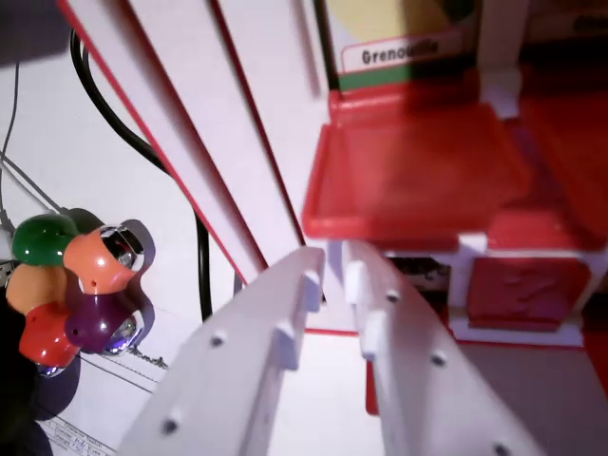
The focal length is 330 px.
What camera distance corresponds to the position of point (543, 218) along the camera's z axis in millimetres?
72

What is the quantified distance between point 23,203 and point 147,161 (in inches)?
3.53

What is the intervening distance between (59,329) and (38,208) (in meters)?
0.07

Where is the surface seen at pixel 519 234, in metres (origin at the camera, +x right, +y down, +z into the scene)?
(0.049, 0.004, 0.076)

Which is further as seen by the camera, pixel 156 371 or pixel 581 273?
pixel 156 371

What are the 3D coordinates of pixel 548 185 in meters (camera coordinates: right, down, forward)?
(0.049, -0.006, 0.066)

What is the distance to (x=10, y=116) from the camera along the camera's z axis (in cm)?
19.1

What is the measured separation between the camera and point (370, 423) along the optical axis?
0.438ft

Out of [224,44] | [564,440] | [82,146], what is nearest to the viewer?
[224,44]

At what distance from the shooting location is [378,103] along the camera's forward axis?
61 mm

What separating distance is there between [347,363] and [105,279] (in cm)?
11.4

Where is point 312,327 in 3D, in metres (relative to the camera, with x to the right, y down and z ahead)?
(0.003, 0.044, 0.130)

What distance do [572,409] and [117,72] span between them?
16.7cm

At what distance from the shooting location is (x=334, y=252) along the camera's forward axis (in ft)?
0.31

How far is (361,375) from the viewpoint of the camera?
13.4cm

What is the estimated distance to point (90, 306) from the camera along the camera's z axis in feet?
0.49

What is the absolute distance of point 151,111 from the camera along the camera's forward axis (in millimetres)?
68

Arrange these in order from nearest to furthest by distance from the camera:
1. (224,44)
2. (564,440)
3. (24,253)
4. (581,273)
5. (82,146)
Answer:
1. (224,44)
2. (581,273)
3. (564,440)
4. (24,253)
5. (82,146)

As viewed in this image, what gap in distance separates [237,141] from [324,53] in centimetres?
2.5

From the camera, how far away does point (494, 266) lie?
0.09 metres

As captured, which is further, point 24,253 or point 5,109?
point 5,109

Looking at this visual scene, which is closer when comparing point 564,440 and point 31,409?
point 564,440

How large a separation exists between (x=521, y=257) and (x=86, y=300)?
0.17m
